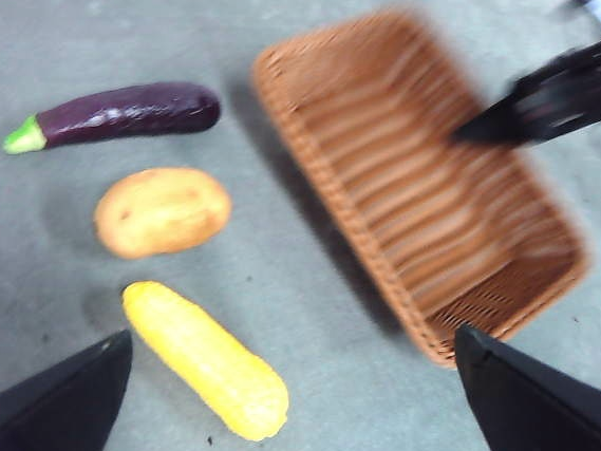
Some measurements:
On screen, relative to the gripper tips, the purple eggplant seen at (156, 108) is higher.
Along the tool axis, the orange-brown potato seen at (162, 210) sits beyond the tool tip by 19.5 cm.
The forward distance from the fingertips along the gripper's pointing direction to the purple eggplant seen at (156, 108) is 28.5 cm.
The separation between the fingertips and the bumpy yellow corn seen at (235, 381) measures 17.9 cm.
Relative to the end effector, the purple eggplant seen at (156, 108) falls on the left.
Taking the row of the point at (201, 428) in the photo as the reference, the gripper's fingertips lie above it.
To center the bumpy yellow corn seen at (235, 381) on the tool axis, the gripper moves 3.7 cm to the left and 11.2 cm down.
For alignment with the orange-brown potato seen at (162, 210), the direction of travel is left.
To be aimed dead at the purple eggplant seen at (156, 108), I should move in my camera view up.
